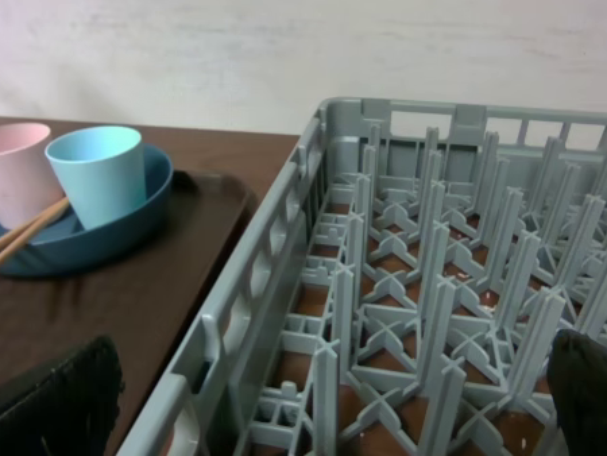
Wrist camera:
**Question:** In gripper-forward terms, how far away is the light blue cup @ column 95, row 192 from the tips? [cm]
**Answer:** 26.5 cm.

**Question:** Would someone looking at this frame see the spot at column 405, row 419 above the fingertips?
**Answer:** No.

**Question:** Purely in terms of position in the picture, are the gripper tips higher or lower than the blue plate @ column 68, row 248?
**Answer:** Lower.

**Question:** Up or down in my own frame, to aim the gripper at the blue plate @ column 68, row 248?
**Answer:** Down.

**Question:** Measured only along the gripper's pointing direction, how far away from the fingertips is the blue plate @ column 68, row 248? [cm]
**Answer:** 21.9 cm.

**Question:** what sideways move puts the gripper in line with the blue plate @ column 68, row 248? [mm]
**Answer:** 198 mm to the left.

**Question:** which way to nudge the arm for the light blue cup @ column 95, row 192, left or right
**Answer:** Left.

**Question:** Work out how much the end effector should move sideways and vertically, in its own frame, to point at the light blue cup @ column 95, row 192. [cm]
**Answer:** 19.4 cm to the left; 6.6 cm down.

